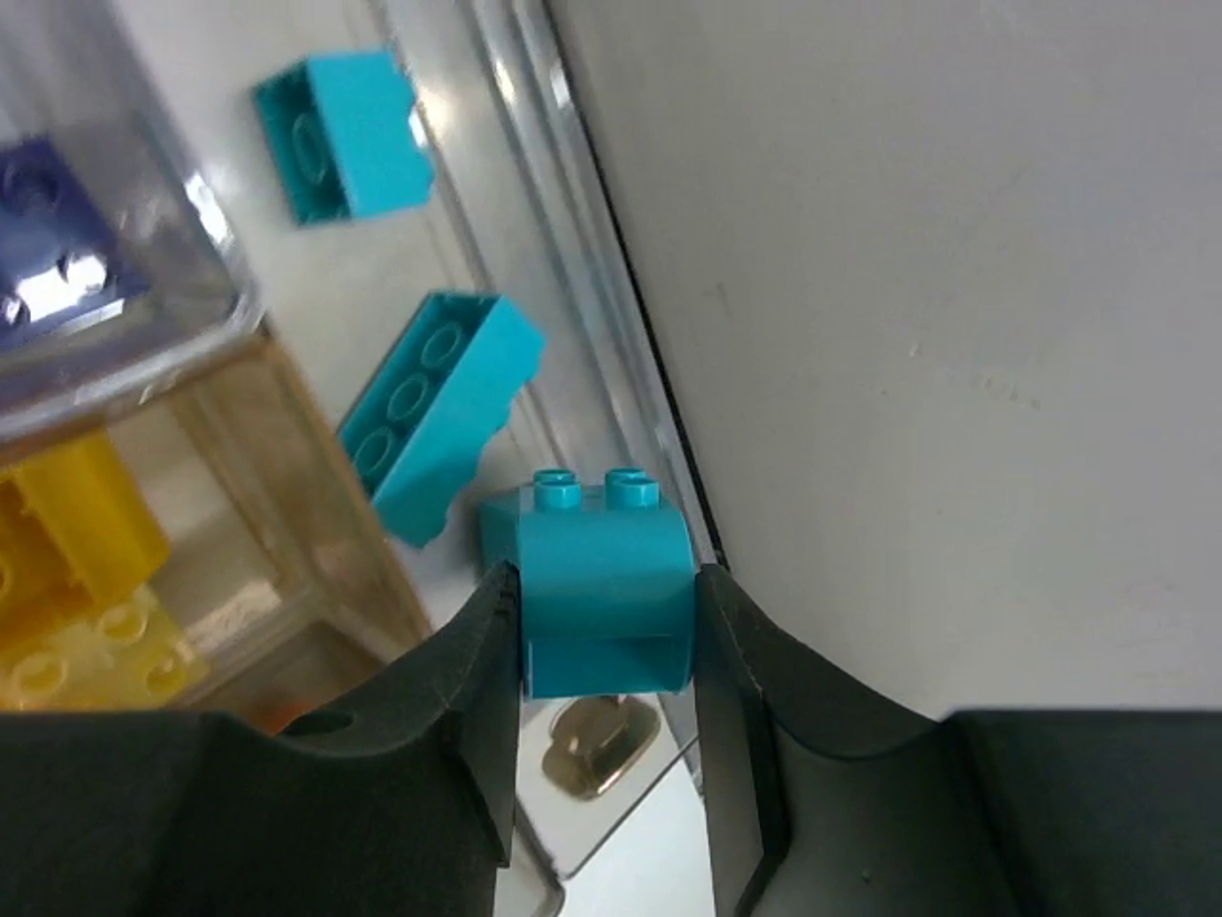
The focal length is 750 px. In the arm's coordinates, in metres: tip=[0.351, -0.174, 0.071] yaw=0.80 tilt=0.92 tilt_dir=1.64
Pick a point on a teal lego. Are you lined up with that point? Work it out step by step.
Teal lego: pixel (604, 562)
Going straight down, the gripper lands at: (610, 581)
Error right in the image ≈ -0.010 m
Error up in the image ≈ 0.009 m
Image right, in the arm's axes = (cos(yaw), sin(yaw)) = (cos(0.80), sin(0.80)) = (0.697, 0.717)
Image up, in the arm's axes = (-sin(yaw), cos(yaw)) = (-0.717, 0.697)
Move = error right · image right + error up · image up = -0.010 · (0.697, 0.717) + 0.009 · (-0.717, 0.697) = (-0.013, -0.001) m
Target = tip + move = (0.351, -0.174) + (-0.013, -0.001) = (0.338, -0.175) m
Distance to move = √((-0.013)² + (-0.001)²) = 0.013 m
Lined up (within 0.02 m)? 0.013 < 0.02, so yes
